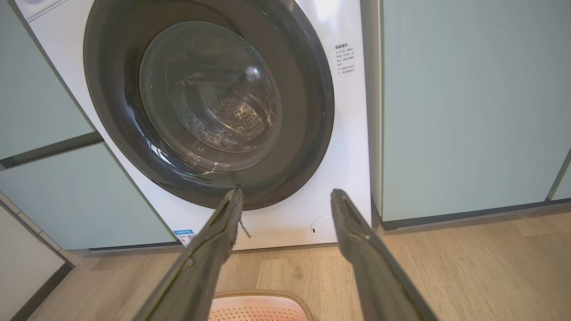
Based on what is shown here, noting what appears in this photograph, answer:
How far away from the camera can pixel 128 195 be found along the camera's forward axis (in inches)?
24.66

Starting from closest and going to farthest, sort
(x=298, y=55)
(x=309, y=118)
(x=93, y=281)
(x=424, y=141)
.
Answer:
1. (x=298, y=55)
2. (x=309, y=118)
3. (x=424, y=141)
4. (x=93, y=281)

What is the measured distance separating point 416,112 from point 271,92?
294mm

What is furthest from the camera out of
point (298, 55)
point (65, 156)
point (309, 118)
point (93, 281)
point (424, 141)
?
point (93, 281)

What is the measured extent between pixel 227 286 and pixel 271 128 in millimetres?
488

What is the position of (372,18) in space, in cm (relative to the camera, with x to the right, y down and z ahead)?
(14.9, -23.6, 36.5)

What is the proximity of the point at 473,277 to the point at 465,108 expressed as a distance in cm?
39.2

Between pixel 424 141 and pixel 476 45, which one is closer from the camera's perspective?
pixel 476 45

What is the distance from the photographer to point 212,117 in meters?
0.496

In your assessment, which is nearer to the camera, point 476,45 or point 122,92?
point 476,45

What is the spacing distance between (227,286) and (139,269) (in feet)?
1.258

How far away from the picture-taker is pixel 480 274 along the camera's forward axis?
1.625 feet

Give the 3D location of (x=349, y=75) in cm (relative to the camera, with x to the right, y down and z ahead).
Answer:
(11.9, -15.3, 40.2)

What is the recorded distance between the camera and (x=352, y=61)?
39.1 cm

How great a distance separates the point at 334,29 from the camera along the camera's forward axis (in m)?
0.367

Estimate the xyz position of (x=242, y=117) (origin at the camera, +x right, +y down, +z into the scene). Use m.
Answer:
(-0.091, -0.091, 0.483)

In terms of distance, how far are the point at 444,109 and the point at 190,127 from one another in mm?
543

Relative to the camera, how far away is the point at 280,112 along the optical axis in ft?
1.434

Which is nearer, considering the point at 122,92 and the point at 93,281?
the point at 122,92

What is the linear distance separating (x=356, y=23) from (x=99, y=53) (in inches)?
18.15

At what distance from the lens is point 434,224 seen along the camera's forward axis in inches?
25.23

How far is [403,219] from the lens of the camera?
0.586 metres

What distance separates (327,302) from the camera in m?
0.534
